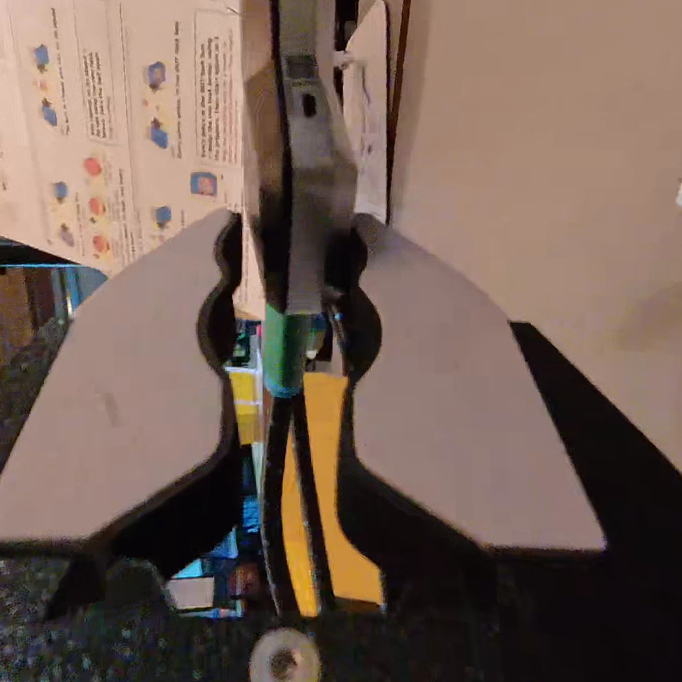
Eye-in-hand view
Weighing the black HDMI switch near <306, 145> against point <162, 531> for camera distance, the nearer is point <162, 531>.
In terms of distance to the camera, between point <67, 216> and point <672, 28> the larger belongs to point <67, 216>.
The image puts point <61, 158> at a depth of 54 cm.
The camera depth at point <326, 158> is 10 cm.
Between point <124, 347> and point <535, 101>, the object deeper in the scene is point <535, 101>.
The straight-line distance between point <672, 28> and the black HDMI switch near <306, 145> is 18 cm.
